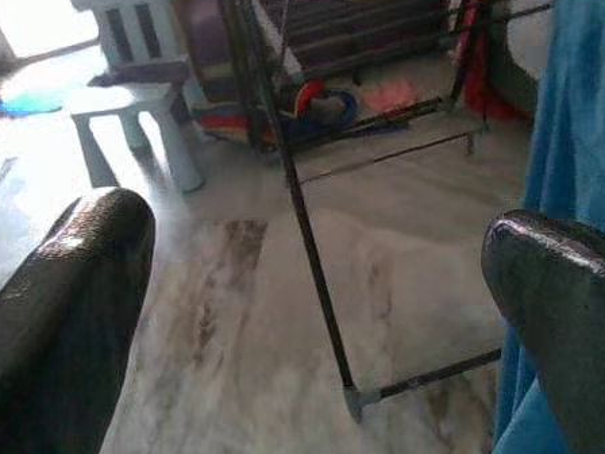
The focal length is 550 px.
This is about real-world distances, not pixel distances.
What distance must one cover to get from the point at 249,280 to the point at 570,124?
2.895 feet

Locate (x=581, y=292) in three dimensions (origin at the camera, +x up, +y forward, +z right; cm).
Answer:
(-0.9, 7.7, 3.8)

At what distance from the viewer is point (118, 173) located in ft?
5.116

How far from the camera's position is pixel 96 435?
3.06 inches

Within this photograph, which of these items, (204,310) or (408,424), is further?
(204,310)

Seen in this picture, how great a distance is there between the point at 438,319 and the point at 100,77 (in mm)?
1049

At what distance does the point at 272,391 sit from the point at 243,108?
651mm

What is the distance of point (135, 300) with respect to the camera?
0.091 m

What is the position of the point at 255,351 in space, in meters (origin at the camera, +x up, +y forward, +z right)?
(-0.230, 1.035, -0.087)

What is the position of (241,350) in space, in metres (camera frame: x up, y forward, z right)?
(-0.230, 1.044, -0.115)

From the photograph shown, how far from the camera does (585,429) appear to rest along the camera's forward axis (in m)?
0.078

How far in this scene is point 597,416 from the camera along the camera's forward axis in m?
0.075

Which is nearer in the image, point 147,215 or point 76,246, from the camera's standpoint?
point 76,246

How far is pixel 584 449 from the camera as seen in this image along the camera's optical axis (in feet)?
0.259

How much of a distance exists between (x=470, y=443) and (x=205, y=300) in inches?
22.25

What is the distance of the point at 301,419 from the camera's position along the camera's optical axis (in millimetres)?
925

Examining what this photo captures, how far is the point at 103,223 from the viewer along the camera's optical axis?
0.083 m

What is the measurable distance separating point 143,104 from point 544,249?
1.320 metres

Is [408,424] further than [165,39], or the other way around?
[165,39]

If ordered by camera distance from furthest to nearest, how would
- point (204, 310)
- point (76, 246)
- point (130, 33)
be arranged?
point (130, 33), point (204, 310), point (76, 246)

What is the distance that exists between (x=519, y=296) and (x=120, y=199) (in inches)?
2.73

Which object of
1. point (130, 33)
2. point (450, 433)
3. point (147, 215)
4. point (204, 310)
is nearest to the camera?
point (147, 215)

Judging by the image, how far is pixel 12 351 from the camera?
60mm
